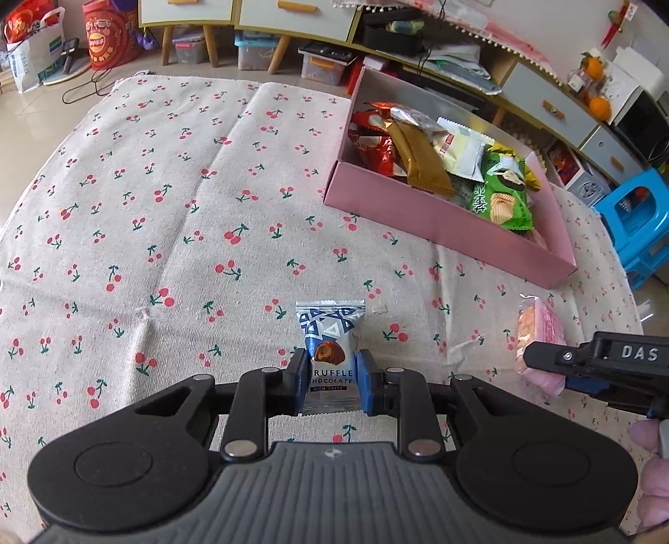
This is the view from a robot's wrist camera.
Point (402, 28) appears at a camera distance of 67 cm.
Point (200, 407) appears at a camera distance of 8 cm.
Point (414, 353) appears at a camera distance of 20 cm.
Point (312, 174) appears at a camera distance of 25 cm.
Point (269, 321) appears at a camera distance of 18 cm.
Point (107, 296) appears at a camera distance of 16 cm.
